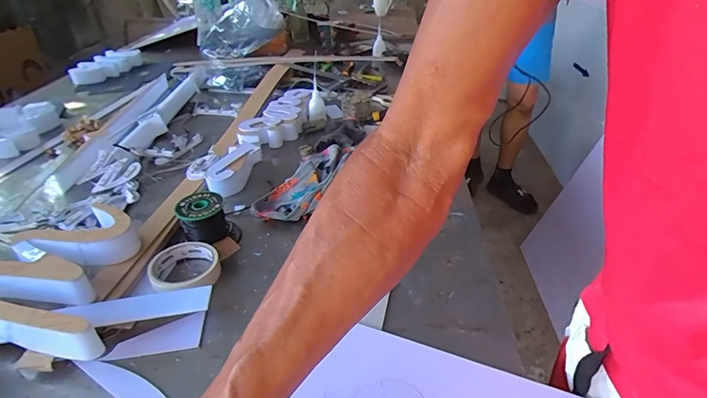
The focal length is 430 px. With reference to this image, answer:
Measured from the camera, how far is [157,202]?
75.8 cm

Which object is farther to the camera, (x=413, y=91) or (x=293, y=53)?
(x=293, y=53)

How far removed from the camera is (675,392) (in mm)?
258

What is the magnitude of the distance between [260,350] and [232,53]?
56.57 inches

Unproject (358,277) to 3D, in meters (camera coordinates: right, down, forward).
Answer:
(0.003, 0.050, 0.275)

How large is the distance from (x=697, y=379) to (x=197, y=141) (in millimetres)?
934

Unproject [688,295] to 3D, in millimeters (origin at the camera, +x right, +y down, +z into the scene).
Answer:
(166, 48, 211)

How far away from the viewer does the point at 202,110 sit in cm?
110.5

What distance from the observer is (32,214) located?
0.725 m

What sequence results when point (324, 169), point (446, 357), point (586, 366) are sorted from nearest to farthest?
1. point (586, 366)
2. point (446, 357)
3. point (324, 169)

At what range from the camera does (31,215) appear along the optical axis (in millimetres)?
722

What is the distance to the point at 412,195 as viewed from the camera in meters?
0.291

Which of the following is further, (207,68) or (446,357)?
(207,68)

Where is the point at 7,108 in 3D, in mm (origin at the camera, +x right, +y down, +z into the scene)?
(-841, -220, 1040)

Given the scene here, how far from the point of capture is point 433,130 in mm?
284

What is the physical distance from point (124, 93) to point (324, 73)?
585 millimetres

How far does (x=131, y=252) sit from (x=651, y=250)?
1.982ft

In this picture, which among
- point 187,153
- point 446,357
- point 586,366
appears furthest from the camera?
point 187,153

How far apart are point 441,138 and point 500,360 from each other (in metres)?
0.283

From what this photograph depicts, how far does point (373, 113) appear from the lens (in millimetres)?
1020

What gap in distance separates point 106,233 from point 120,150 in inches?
12.12

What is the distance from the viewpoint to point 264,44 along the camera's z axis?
5.036 ft
